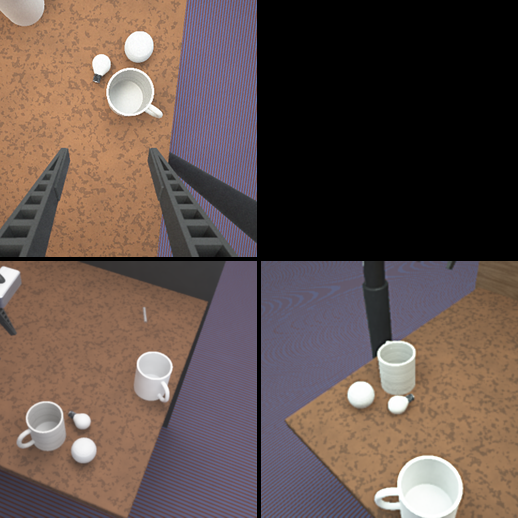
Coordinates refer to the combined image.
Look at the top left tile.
Which direction and how far sideways to align the fingertips with the bulb located at x=100, y=67 (m)? Just the number. Positive means right.
Answer: -0.017
How much more must the gripper move forward for its fingers to be level with the mug located at x=131, y=93 (m)? Just the number.
Answer: 0.258
Distance of the ball located at x=138, y=46 from the gripper fingertips (m)? Just the number.
Answer: 0.261
Would the bulb located at x=100, y=67 remain out ahead of the end effector after it moves 0.6 meters forward?
Answer: no
Side offset from my fingertips to the mug located at x=131, y=93 (m)? Just the number. Use signs: + is right.
Answer: +0.050
